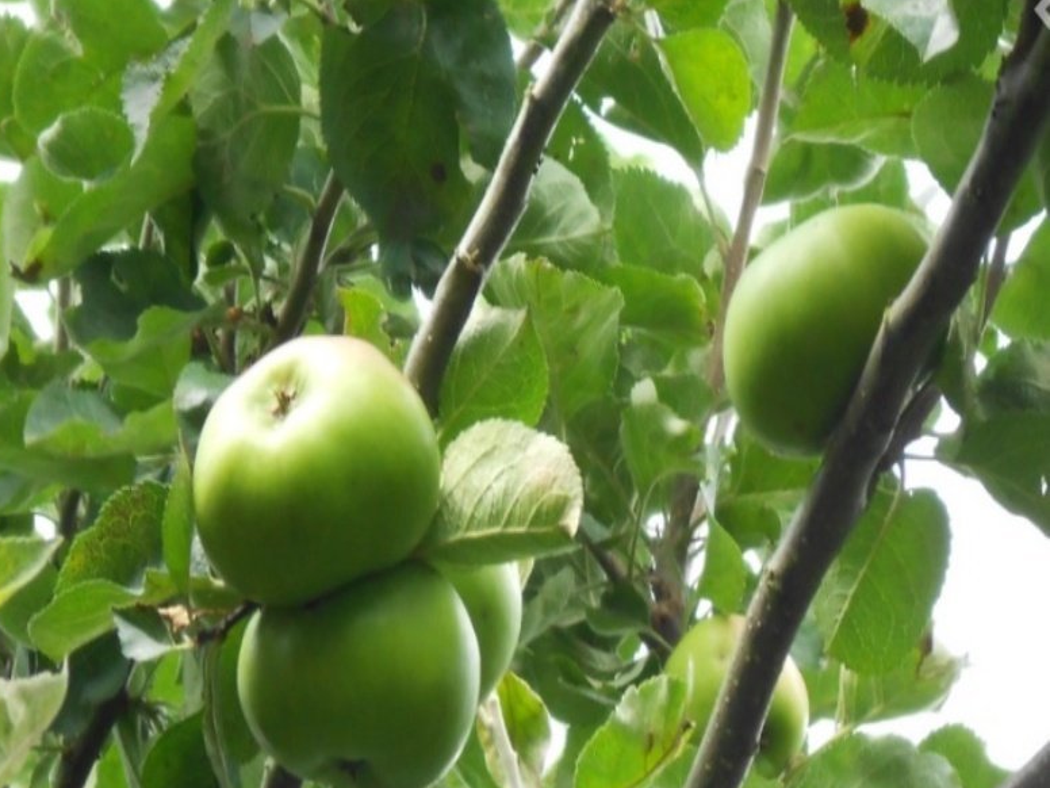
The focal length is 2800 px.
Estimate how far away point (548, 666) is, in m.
1.04
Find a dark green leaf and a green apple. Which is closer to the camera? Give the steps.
Dark green leaf: at (245, 125), depth ≈ 95.8 cm
Green apple: at (314, 471), depth ≈ 77.2 cm
Depths: 77.2 < 95.8
Closer: green apple
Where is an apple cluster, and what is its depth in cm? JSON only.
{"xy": [347, 572], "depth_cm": 78.8}
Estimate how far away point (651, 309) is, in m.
1.03
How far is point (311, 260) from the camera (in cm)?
96.3
